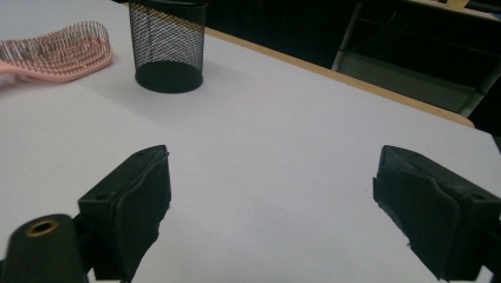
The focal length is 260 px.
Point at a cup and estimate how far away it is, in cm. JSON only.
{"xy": [168, 21], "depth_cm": 25.0}
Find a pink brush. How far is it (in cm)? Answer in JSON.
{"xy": [56, 57], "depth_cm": 29.5}
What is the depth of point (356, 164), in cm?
25.0
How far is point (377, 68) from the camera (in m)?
1.54
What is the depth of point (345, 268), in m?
0.16
